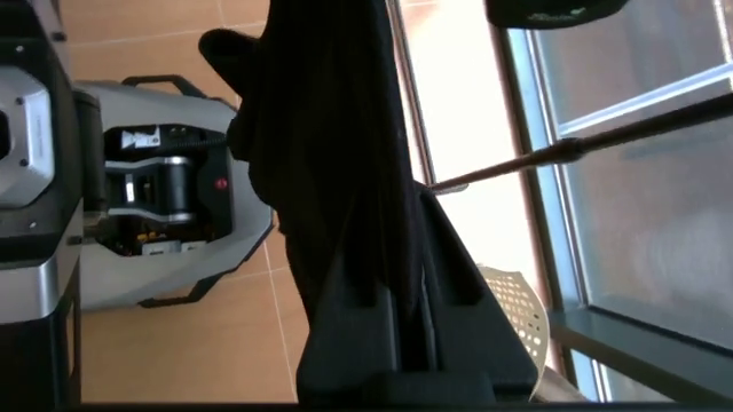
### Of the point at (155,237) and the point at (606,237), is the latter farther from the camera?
yes

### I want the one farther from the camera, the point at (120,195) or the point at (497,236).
point at (497,236)

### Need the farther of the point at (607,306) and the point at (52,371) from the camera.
point at (607,306)

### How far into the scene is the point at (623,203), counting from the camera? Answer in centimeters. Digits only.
114.1

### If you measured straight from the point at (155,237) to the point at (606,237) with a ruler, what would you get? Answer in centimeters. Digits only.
139.2

